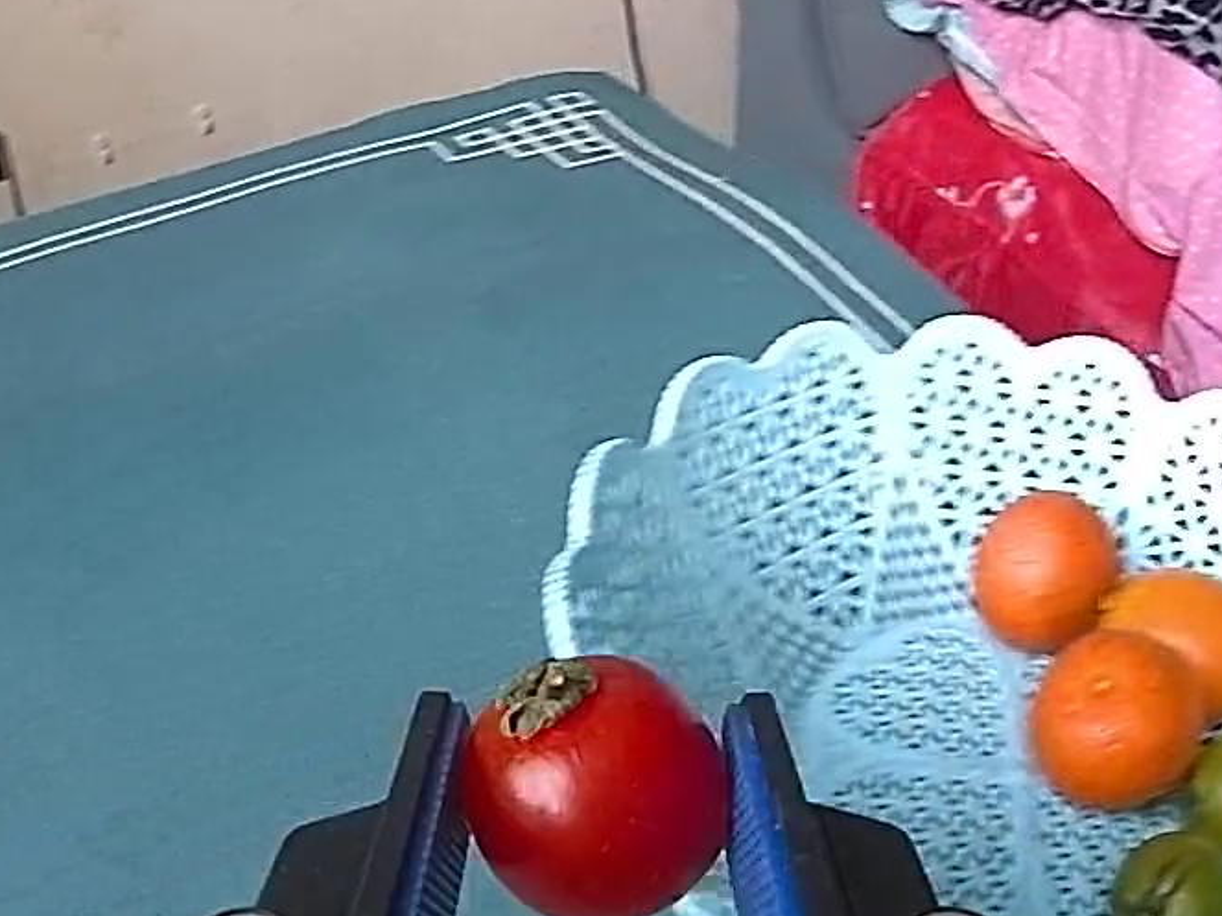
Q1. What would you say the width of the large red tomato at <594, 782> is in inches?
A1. The width across the large red tomato at <594, 782> works out to 1.0 inches.

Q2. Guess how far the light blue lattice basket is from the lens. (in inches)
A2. From where the picture was taken, the light blue lattice basket is about 10.9 inches away.

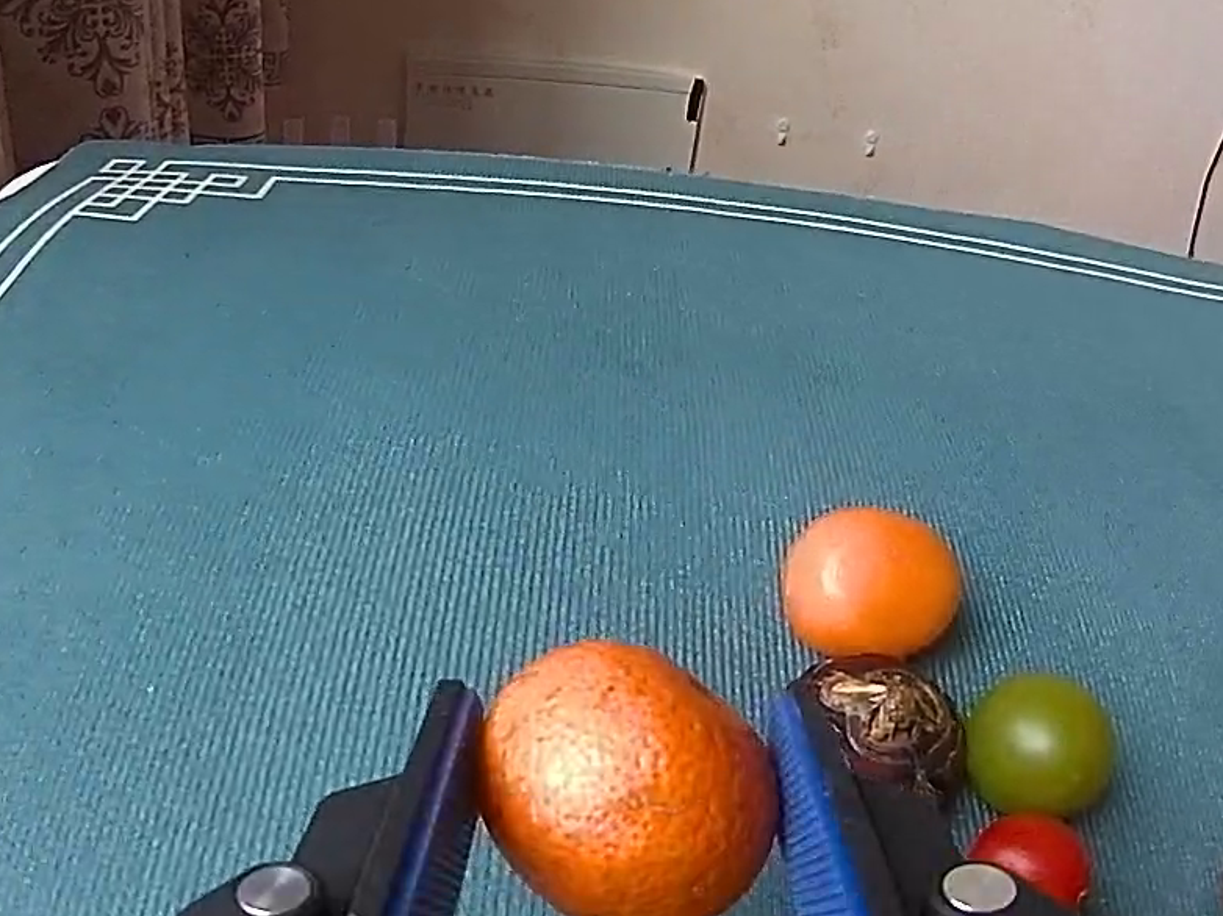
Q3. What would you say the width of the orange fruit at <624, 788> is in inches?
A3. The width across the orange fruit at <624, 788> works out to 1.5 inches.

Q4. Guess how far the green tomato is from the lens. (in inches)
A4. From where the picture was taken, the green tomato is about 7.3 inches away.

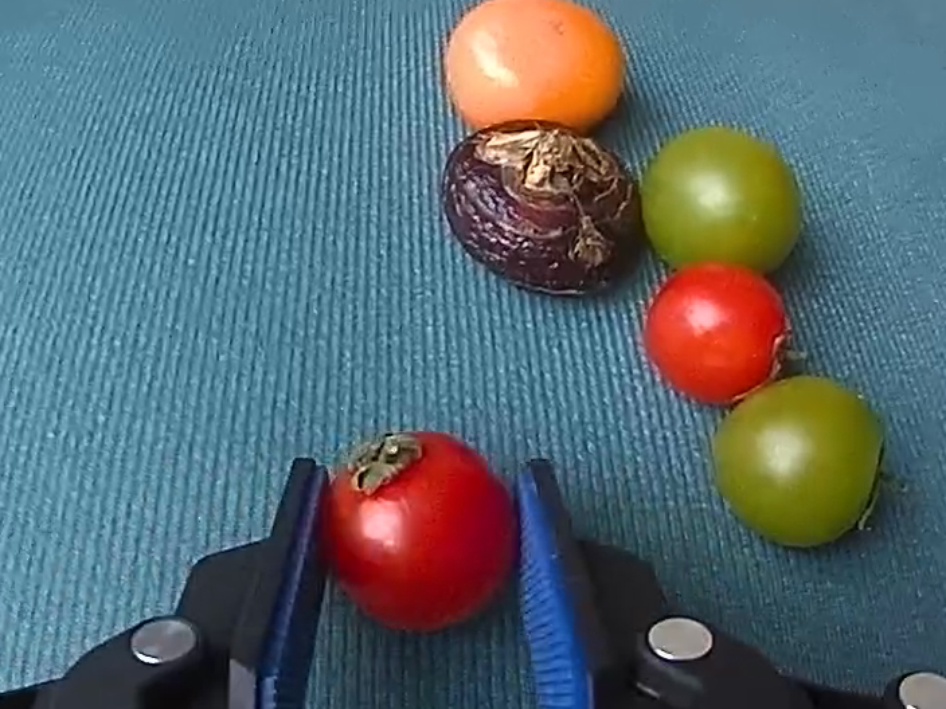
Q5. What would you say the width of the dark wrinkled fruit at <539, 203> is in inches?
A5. The width across the dark wrinkled fruit at <539, 203> works out to 1.7 inches.

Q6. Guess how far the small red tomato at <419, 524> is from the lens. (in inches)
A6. From where the picture was taken, the small red tomato at <419, 524> is about 4.2 inches away.

